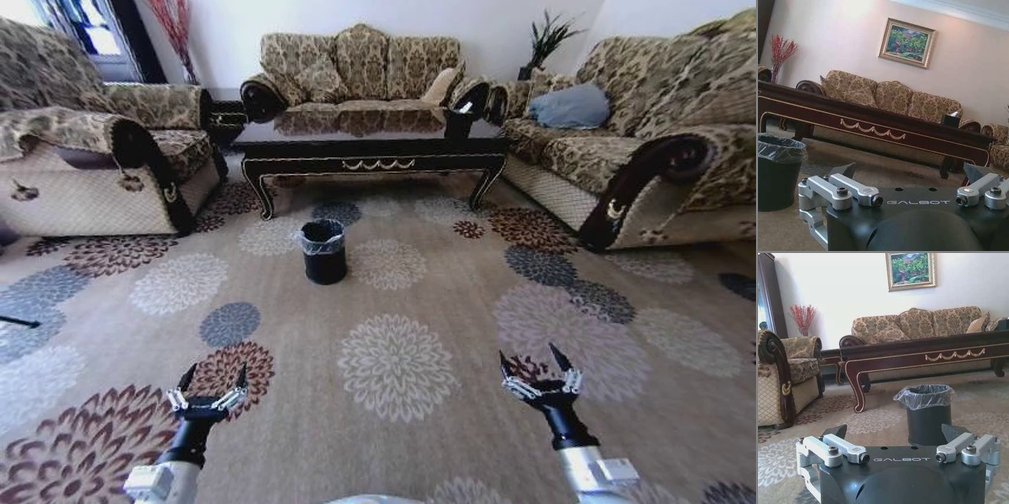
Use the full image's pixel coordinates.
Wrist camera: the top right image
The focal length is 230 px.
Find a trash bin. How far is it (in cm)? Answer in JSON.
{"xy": [769, 172], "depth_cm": 88.4}
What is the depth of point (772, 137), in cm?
106.2
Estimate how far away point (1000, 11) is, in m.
3.603
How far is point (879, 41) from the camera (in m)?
3.632
